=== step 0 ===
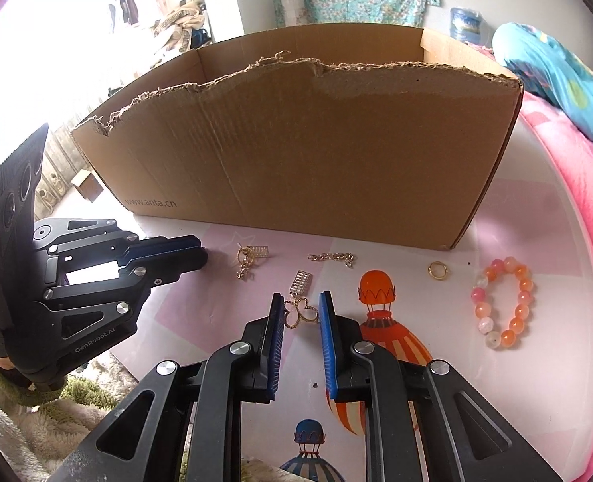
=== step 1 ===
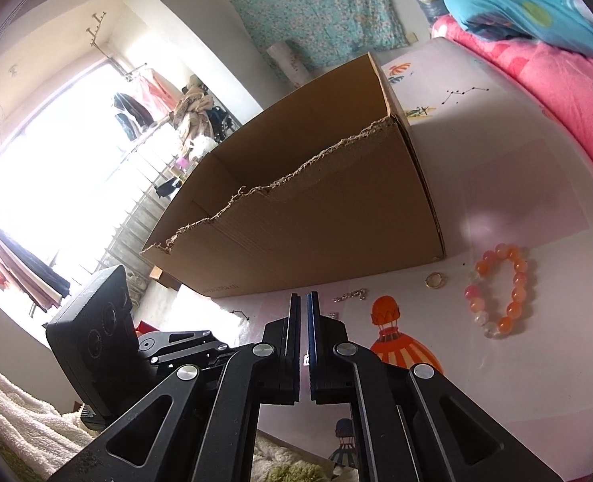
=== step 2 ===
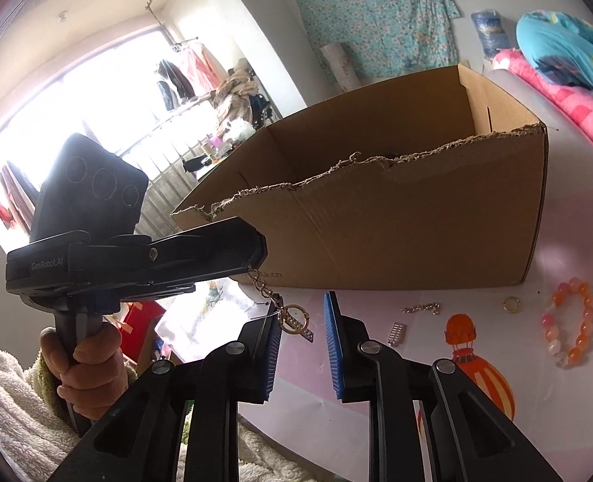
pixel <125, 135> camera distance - 163 centimeters
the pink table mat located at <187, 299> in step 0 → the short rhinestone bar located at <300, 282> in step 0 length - 9 centimeters
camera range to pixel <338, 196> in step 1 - 12 centimeters
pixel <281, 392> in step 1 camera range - 7 centimeters
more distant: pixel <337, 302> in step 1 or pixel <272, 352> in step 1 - Pixel <337, 302> in step 1
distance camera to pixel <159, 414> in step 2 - 5 centimeters
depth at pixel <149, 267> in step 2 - 9 centimeters
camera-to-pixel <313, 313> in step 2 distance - 21 centimeters
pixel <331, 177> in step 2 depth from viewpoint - 11 centimeters
